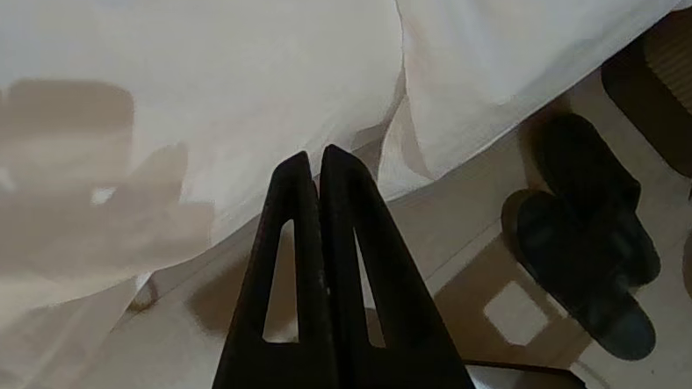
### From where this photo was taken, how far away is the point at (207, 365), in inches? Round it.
Estimated at 28 inches.

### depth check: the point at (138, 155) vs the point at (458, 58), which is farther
It would be the point at (458, 58).

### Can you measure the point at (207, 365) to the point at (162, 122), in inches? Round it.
Roughly 20 inches in a straight line.

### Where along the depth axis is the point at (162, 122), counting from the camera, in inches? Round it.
Close to 10 inches.

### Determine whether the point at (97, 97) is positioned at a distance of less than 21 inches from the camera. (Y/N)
Y

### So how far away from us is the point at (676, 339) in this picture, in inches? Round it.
I'd say 39 inches.

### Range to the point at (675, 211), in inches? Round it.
I'd say 40 inches.

